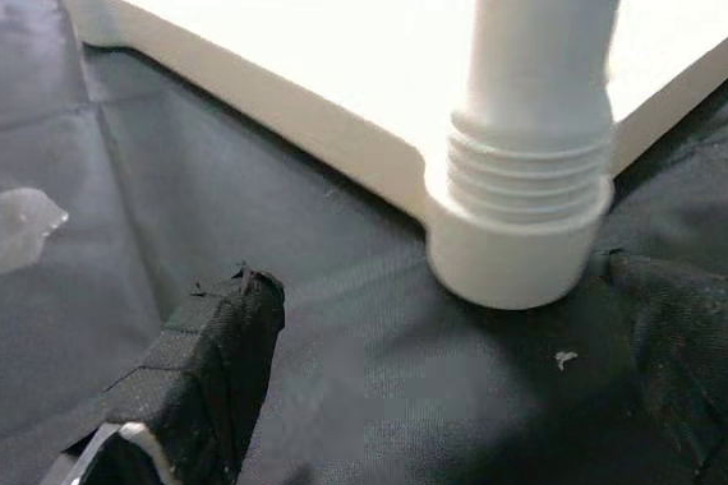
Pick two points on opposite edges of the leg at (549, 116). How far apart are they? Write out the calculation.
True span ≈ 3.7 cm
Edge pixels: (463, 102), (611, 126)
Span in the image = √((611 - 463)² + (126 - 102)²) = 150 px
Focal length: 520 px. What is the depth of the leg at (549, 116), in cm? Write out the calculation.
Depth = focal length · true span / span in the image = 520 · 3.7 / 150 = 12.8 cm
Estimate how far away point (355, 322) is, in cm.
15.8
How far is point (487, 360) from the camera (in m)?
0.15
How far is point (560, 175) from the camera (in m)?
0.13
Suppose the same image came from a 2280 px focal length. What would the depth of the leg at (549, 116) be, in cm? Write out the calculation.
Depth = focal length · true span / span in the image = 2280 · 3.7 / 150 = 56.2 cm
